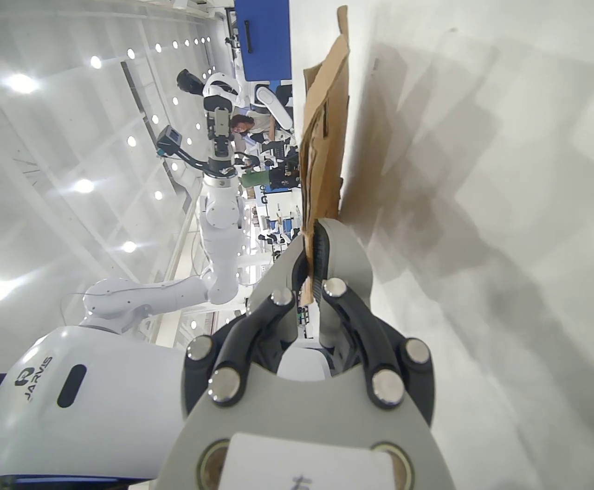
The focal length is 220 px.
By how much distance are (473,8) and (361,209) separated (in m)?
0.149

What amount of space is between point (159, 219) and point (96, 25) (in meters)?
4.036

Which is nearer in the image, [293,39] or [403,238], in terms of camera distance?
[403,238]

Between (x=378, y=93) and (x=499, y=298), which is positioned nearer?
(x=499, y=298)

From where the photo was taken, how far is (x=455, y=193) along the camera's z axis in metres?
0.105

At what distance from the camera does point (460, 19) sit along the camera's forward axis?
0.088 meters

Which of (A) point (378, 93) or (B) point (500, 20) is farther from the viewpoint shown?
(A) point (378, 93)

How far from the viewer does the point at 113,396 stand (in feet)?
1.116

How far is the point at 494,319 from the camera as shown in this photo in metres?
0.091

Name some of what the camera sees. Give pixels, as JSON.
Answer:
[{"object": "cardboard", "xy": [322, 136]}]

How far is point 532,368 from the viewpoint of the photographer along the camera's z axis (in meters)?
0.077

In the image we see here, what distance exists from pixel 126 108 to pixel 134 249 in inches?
121.54

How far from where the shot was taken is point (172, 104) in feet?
18.349

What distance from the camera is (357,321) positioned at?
3.00 inches

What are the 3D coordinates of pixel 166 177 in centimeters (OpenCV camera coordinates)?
(-370.3, -162.8, 574.1)

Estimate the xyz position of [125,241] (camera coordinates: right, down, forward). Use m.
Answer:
(-3.907, 0.078, 4.600)

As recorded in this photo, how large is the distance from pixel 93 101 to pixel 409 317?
6.042 m

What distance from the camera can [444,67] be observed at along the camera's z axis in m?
0.101
